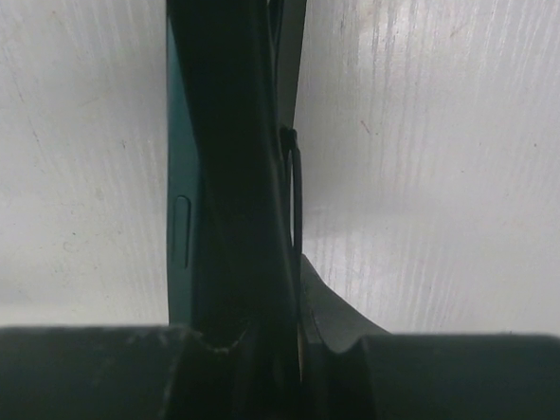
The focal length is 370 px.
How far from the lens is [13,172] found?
5.23 inches

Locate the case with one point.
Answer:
[182,204]

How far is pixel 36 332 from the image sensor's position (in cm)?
3.4

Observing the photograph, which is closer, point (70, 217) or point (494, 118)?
point (494, 118)

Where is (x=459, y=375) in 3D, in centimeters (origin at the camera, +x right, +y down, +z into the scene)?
(1.5, 1.4, 3.1)

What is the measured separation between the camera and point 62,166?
131 mm

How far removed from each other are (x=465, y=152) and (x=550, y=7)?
0.146 ft

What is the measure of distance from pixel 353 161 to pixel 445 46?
0.043 m

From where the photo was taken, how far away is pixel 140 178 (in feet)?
0.436

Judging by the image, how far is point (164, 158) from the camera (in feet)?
0.422

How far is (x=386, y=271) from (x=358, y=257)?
0.015 m

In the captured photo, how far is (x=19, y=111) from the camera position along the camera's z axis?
121 millimetres

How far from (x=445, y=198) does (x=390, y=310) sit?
0.061 metres

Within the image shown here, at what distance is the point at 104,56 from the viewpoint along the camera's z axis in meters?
0.111

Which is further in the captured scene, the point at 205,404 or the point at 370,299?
the point at 370,299

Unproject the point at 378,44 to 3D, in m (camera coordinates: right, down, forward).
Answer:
(0.029, -0.048, 0.107)

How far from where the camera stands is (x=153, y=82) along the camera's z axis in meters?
0.115

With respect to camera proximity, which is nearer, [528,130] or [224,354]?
[224,354]
